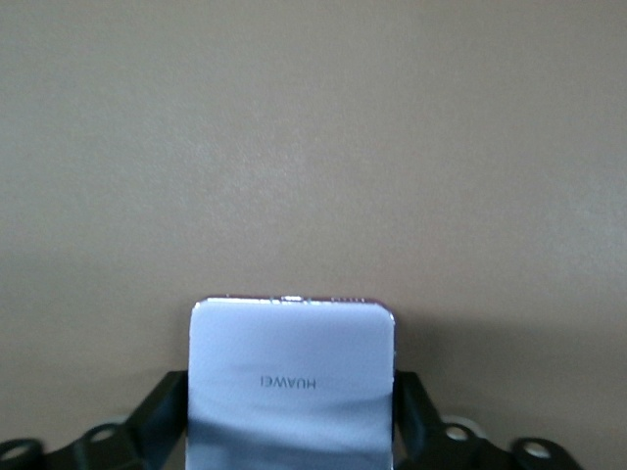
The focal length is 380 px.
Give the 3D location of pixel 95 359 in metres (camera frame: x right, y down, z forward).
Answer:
(-0.089, 0.048, 0.151)

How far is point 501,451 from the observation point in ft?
0.346

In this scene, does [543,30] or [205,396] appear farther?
[543,30]

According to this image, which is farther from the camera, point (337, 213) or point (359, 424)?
point (337, 213)

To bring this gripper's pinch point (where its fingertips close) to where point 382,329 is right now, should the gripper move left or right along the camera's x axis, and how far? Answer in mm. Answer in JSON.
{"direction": "right", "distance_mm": 33}

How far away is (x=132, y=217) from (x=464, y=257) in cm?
13.5

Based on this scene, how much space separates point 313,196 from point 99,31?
0.373ft

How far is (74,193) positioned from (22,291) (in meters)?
0.045

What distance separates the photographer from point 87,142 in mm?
155

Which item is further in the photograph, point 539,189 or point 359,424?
point 539,189

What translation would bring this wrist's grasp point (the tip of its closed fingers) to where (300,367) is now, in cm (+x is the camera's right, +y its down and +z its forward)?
(0.5, -1.8, -3.5)

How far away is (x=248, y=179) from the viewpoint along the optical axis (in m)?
0.154

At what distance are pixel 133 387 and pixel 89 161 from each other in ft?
0.307

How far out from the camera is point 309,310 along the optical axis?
0.130 m

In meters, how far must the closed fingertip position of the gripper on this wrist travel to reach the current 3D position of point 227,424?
0.040

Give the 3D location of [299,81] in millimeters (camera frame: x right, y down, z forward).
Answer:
(-7, -65, 155)

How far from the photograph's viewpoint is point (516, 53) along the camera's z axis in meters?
0.155

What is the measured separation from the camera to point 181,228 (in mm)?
153

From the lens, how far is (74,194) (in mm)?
154

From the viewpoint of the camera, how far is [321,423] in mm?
129

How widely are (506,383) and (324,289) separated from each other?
81 millimetres

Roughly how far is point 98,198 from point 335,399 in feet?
0.400

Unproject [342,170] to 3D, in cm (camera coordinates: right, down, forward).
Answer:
(1.0, -2.8, 15.4)

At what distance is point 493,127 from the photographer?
0.154 metres
